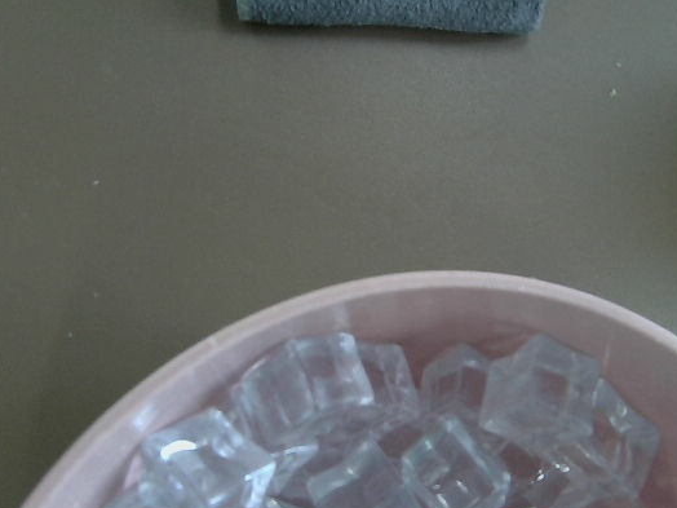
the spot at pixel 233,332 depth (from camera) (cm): 12
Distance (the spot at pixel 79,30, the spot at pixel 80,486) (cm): 17
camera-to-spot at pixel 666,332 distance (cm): 13
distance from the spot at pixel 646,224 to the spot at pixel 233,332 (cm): 20
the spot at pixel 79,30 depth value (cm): 23
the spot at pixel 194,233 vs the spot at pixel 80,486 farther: spot at pixel 194,233
